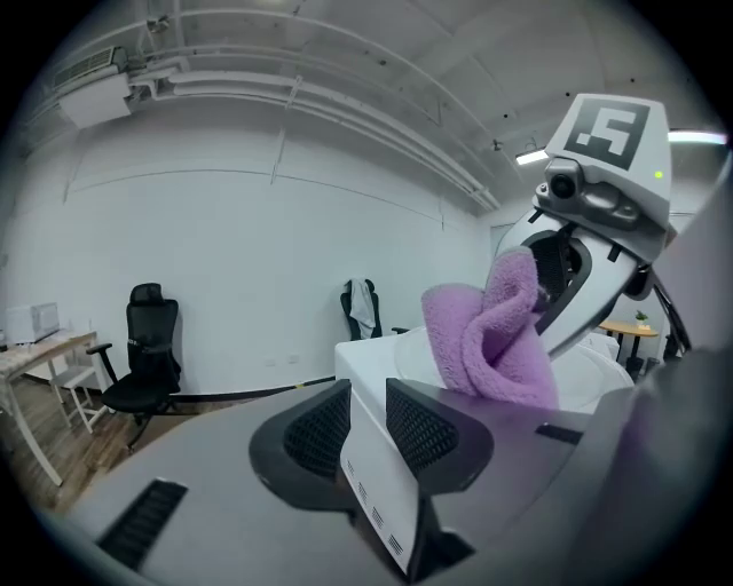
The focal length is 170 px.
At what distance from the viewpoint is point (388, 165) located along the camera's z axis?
1995 mm

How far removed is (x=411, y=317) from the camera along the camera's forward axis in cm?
230.9

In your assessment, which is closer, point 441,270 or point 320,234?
point 320,234

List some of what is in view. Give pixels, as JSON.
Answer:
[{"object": "cloth", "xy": [493, 339]}, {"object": "white slotted panel", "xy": [384, 485]}]

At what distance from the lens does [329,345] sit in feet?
5.83

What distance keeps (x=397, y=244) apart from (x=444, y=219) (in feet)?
3.92

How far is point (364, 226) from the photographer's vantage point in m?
1.88

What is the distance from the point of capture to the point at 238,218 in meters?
1.26

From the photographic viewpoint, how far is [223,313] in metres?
1.27

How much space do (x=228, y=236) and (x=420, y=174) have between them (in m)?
2.68

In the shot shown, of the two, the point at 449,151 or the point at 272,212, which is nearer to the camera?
the point at 272,212

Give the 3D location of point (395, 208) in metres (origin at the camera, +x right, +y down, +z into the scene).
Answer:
(0.380, -1.118, 2.075)

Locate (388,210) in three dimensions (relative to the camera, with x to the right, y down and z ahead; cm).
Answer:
(28.3, -107.1, 202.4)

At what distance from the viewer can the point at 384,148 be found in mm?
1945

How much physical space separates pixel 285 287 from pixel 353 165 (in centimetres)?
159.4

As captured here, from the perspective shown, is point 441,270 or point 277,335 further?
point 441,270

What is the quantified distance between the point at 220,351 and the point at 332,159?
2.28m

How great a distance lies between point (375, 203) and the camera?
1921mm
